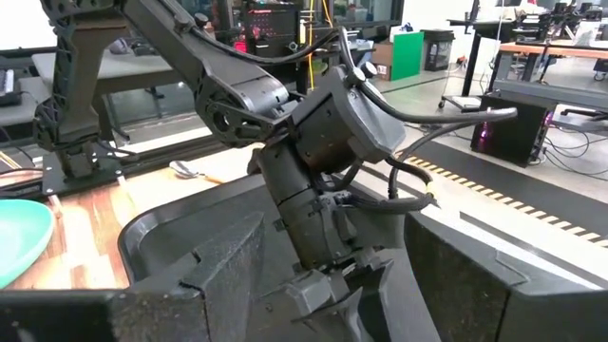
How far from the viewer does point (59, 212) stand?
0.509 metres

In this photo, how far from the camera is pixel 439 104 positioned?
3.764 meters

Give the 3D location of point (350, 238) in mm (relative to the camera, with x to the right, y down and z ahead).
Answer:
(30, 51, 229)

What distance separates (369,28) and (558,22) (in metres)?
2.696

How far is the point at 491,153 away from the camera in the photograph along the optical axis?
8.749 feet

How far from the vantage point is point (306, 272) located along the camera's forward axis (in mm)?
225

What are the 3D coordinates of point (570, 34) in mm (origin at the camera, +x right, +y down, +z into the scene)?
(2154, -1125, 2533)

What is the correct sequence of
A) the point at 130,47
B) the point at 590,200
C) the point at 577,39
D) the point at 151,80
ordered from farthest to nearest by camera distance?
the point at 577,39 → the point at 590,200 → the point at 130,47 → the point at 151,80

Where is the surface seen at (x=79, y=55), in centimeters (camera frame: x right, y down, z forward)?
(-30.4, -15.2, 40.2)

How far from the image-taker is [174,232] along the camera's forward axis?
0.460m

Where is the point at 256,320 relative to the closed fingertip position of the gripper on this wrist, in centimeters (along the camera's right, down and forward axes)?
(-4.5, 7.8, 8.9)

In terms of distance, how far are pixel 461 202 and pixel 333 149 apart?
2.074 meters

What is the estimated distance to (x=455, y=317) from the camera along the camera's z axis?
76 mm

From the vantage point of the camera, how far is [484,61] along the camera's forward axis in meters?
3.695

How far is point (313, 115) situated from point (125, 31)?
0.343m

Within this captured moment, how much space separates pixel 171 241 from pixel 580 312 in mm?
468

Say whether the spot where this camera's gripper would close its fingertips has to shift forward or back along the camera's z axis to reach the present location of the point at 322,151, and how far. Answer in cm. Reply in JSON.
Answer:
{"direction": "forward", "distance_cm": 11.8}

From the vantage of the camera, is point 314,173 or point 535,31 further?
point 535,31

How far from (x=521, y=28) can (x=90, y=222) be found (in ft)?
11.549

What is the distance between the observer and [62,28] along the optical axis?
0.361 metres

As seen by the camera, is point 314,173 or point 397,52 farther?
point 397,52

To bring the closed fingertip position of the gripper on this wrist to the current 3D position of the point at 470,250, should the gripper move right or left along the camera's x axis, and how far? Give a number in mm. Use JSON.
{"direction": "right", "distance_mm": 29}

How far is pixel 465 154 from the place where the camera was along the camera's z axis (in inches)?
105.27

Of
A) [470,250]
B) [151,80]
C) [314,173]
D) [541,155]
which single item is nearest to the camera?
[470,250]

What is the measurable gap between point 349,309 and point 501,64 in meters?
3.291

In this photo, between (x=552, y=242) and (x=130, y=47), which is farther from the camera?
(x=552, y=242)

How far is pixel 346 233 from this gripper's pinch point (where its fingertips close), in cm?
12.1
